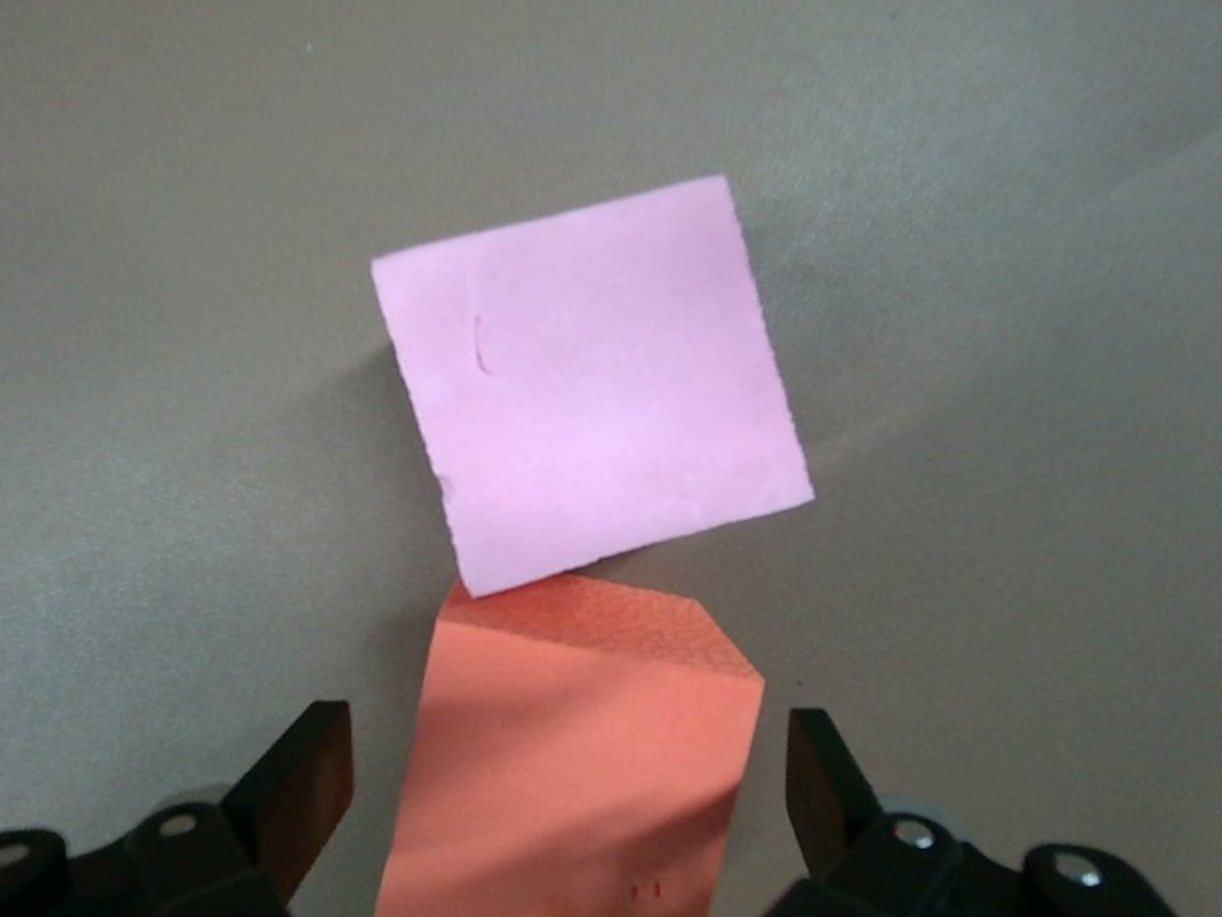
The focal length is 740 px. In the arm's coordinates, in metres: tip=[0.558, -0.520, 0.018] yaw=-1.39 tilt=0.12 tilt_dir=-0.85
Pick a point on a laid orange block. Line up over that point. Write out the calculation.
Laid orange block: pixel (592, 705)
Spot straight below the gripper: (570, 746)
Offset right in the image ≈ 0.003 m
Offset up in the image ≈ 0.022 m
Image right, in the arm's axes = (cos(yaw), sin(yaw)) = (cos(-1.39), sin(-1.39)) = (0.180, -0.984)
Image up, in the arm's axes = (-sin(yaw), cos(yaw)) = (0.984, 0.180)
Move = offset right × image right + offset up × image up = 0.003 × (0.180, -0.984) + 0.022 × (0.984, 0.180) = (0.022, 0.001) m
Target = tip + move = (0.558, -0.520) + (0.022, 0.001) = (0.580, -0.519) m
Length of the move = √(0.022² + 0.001²) = 0.022 m
Lined up before the move (within 0.02 m)? 0.022 ≥ 0.02, so no
